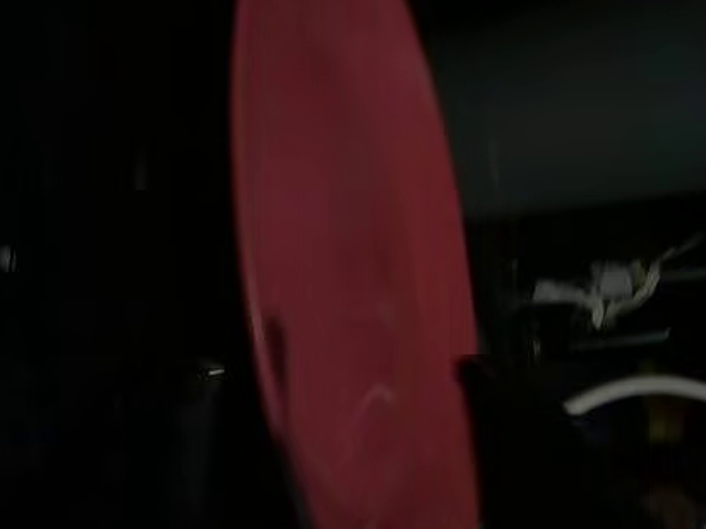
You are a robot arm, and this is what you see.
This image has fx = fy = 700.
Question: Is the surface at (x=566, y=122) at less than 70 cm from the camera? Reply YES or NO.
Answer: YES

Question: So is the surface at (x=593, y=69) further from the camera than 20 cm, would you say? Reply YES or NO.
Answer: YES

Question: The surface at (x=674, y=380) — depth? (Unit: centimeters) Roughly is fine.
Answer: 49

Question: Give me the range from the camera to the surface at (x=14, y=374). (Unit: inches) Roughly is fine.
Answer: 4

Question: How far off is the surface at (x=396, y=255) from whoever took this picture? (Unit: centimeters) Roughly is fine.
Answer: 27

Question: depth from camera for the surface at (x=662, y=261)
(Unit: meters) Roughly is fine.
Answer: 0.61

